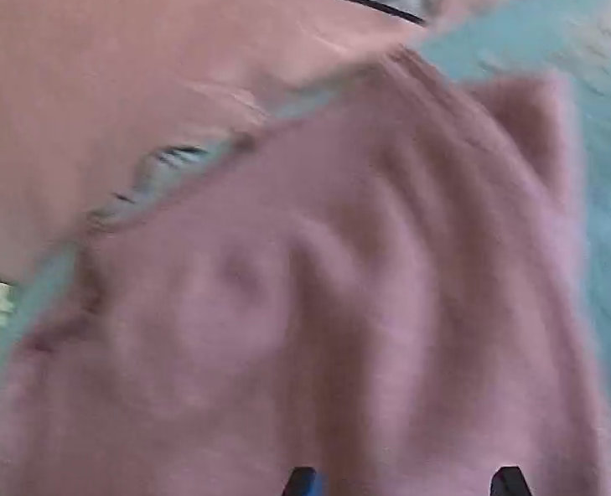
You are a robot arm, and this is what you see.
Measured from the camera, the spot at (393, 153) is 0.269 metres away.
The 3D distance between the spot at (320, 254) and the spot at (302, 337) comes to 0.045 metres.
The spot at (142, 199) and the spot at (393, 153) are 0.274 metres apart.
